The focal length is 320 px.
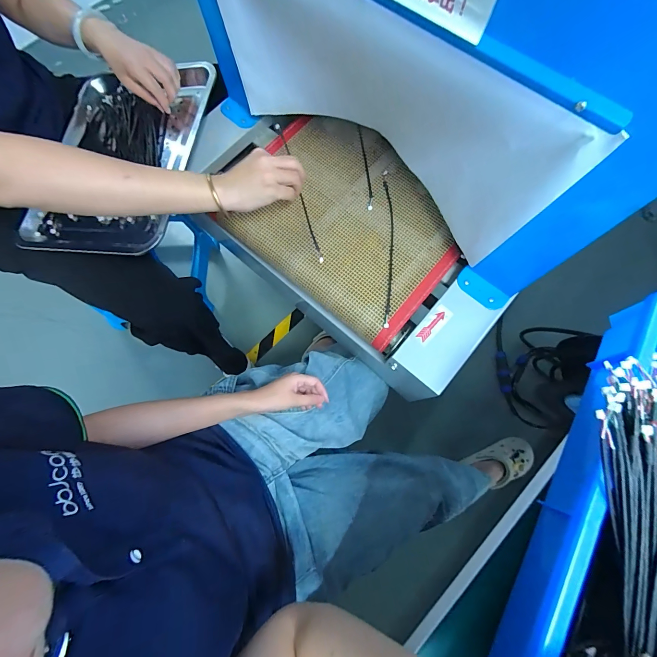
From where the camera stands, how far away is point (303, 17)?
397 millimetres

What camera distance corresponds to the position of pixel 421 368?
1.544 ft

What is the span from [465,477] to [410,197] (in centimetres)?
65.4

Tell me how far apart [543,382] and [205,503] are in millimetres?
1000

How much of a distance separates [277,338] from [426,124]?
2.640 ft

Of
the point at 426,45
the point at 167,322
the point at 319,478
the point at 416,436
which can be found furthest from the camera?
the point at 416,436

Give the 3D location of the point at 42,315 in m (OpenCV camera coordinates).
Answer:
(-0.950, -0.044, 1.078)

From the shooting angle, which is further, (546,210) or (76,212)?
(76,212)

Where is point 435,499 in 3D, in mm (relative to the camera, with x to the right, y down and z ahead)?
(196, 314, 596)

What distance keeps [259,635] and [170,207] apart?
49.8 cm

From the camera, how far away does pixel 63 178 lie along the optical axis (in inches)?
14.84

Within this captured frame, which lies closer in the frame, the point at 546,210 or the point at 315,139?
the point at 546,210

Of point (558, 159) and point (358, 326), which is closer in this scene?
point (558, 159)

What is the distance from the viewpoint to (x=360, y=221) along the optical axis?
0.550m

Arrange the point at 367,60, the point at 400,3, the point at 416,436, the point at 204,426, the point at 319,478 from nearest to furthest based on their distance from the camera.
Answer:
the point at 400,3
the point at 367,60
the point at 204,426
the point at 319,478
the point at 416,436

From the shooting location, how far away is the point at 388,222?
551 millimetres

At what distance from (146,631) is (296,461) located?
359 mm

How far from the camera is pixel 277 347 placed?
1.094 meters

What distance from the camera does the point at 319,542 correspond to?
0.475 m

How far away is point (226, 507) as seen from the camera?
1.298 feet

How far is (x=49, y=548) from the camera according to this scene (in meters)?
0.209

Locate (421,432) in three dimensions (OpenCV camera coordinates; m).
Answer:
(0.289, 0.325, 1.011)

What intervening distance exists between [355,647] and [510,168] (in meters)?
0.488
